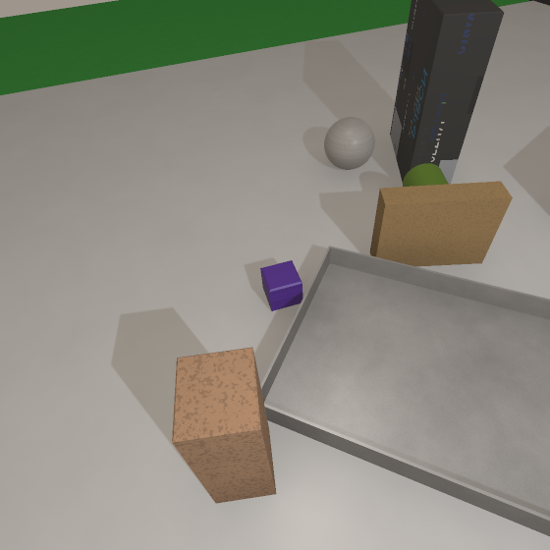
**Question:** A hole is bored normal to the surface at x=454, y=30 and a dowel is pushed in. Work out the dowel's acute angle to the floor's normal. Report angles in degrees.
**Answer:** 90°

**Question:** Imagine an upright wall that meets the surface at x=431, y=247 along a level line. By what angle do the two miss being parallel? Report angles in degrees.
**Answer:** 0°

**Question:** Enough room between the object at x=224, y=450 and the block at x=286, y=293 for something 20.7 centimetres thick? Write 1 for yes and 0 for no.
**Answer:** 0

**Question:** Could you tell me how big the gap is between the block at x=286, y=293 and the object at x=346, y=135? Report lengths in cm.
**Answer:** 16.4 centimetres

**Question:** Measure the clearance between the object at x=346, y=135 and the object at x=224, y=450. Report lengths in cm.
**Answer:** 29.4 centimetres

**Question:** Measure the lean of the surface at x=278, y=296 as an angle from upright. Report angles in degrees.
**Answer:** 0°

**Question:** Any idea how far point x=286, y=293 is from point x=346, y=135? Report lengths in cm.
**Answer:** 20.5 centimetres

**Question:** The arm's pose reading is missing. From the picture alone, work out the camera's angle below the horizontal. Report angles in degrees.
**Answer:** 47°

